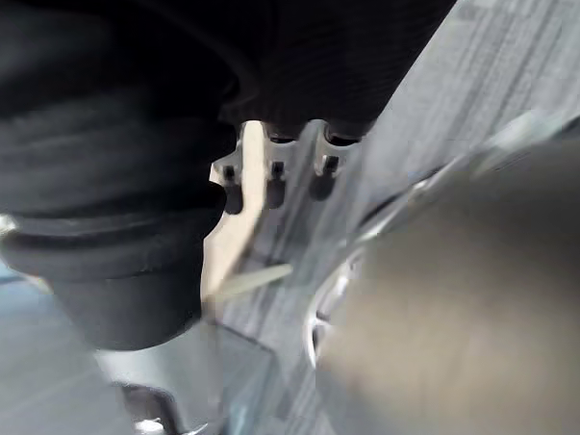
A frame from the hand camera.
Prompt: If I'm looking through this camera, how far away is pixel (558, 412), in centimetres? Answer in JSON.
Response: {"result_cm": 10.7}

Prompt: If I'm looking through this camera, how far away is pixel (513, 320), in centimetres? Answer in JSON.
Response: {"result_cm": 13.0}

Prompt: If I'm looking through this camera, how far away is pixel (570, 302), in centimetres? Answer in JSON.
Response: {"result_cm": 11.9}

